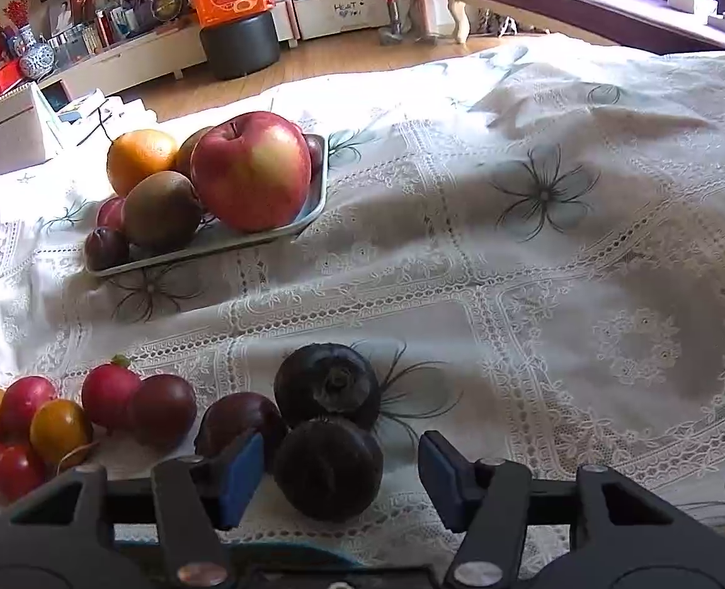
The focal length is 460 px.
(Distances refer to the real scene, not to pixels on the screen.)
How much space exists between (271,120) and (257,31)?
88.32 inches

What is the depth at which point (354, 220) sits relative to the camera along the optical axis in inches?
11.45

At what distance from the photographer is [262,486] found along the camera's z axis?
18.7 centimetres

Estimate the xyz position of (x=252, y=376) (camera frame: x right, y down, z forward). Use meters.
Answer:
(-0.056, 0.042, 0.234)

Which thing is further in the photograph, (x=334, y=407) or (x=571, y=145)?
(x=571, y=145)

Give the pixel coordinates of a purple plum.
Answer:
[241,417]

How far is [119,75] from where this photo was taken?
7.832ft

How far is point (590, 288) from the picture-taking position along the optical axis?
8.99 inches

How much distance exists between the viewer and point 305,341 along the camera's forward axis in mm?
243

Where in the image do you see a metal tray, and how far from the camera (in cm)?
[205,247], 29.6 cm

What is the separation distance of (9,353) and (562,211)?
419 millimetres

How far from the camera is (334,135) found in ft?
1.287

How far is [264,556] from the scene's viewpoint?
0.130 meters

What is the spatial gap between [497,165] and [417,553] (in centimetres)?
23.7

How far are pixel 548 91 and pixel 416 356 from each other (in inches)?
11.25

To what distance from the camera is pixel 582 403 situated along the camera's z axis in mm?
181

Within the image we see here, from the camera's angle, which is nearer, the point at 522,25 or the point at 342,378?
the point at 342,378

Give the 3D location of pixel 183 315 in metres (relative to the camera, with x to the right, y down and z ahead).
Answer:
(-0.111, 0.012, 0.279)

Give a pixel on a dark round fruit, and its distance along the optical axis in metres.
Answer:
(328, 468), 0.158 metres

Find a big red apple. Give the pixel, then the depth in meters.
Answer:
[253,169], 0.259 meters

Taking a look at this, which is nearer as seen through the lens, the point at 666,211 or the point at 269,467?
the point at 269,467
